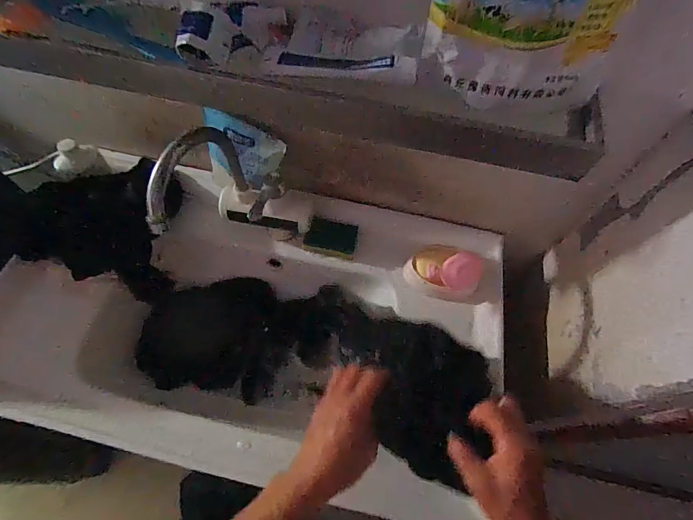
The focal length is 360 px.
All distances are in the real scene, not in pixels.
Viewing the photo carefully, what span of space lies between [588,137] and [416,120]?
0.290 m

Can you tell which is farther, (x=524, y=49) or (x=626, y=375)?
(x=626, y=375)

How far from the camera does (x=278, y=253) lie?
0.651m

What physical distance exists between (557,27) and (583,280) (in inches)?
14.40

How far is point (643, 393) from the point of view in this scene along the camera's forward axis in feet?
1.273

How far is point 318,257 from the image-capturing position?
65.1 centimetres

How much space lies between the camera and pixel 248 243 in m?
0.665

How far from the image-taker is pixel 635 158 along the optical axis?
473 millimetres

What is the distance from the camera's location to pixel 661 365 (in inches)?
14.65

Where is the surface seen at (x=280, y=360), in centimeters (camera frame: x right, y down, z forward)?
(-11.5, 17.5, 63.4)

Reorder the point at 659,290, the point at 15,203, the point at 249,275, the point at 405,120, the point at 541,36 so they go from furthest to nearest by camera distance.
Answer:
the point at 15,203, the point at 249,275, the point at 405,120, the point at 659,290, the point at 541,36

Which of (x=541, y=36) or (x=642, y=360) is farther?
(x=642, y=360)

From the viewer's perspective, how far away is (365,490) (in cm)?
45.1

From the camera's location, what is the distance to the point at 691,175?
1.269ft

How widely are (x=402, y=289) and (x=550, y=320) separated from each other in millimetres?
245

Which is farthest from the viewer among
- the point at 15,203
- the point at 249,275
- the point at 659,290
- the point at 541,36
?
the point at 15,203

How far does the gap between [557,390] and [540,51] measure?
455mm

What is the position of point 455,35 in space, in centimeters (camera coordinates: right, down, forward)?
(9.8, -20.2, 32.7)

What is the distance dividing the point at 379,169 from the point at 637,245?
38.1 centimetres

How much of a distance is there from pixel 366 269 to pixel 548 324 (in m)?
0.314

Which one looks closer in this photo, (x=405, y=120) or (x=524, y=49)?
(x=524, y=49)

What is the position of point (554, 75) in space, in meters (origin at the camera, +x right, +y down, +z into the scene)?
(0.193, -0.171, 0.337)

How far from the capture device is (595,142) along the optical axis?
35.6 centimetres
